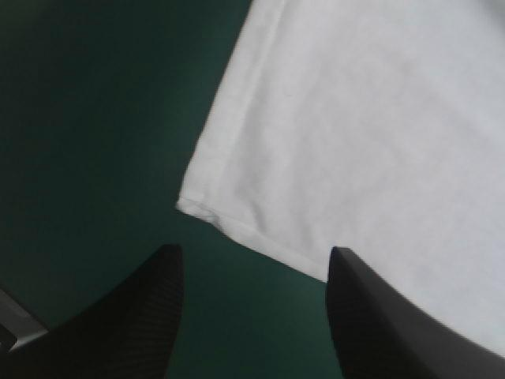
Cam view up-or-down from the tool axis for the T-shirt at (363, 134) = up
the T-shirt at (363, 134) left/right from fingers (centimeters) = right by 6.1
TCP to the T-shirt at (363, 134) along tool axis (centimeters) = 10.9
